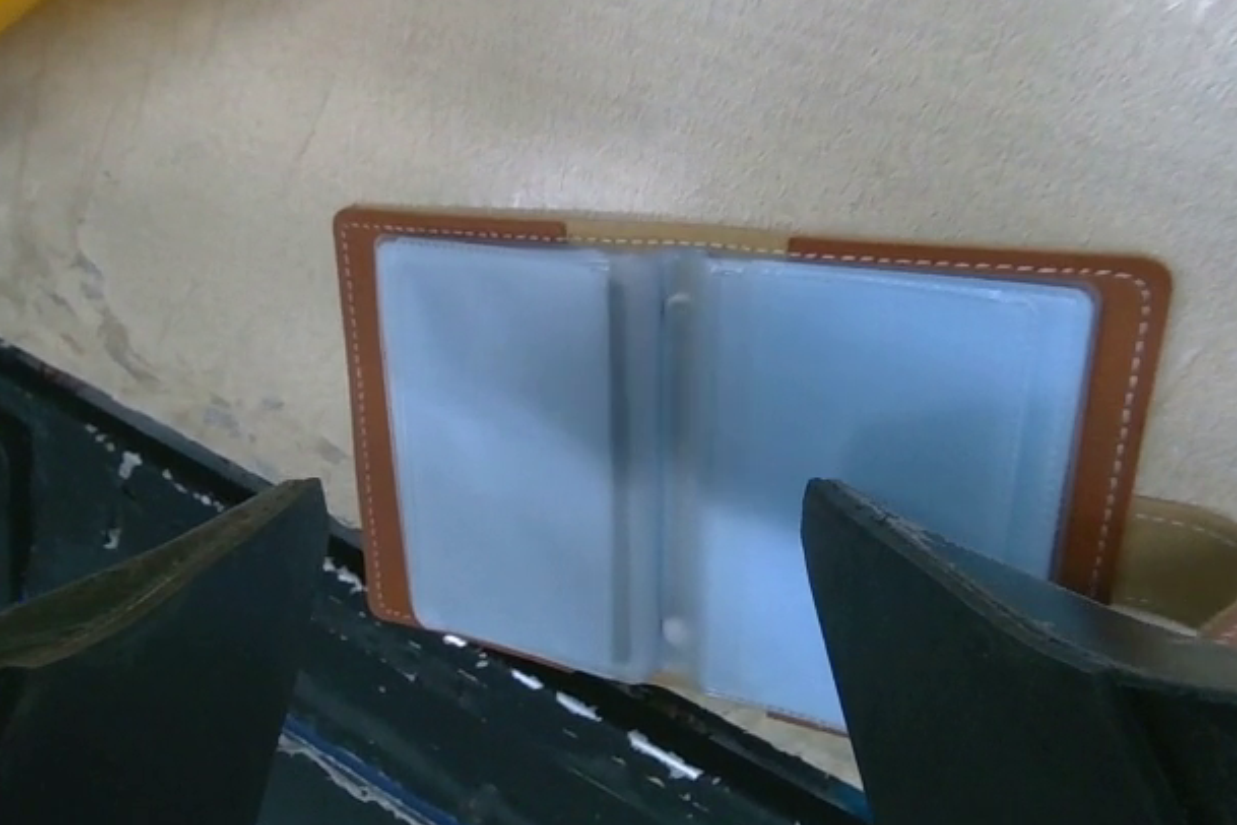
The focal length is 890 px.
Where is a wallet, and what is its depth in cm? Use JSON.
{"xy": [622, 372], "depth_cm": 17.1}
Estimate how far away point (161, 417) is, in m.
0.246
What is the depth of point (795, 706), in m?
0.180
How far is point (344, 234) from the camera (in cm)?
19.6
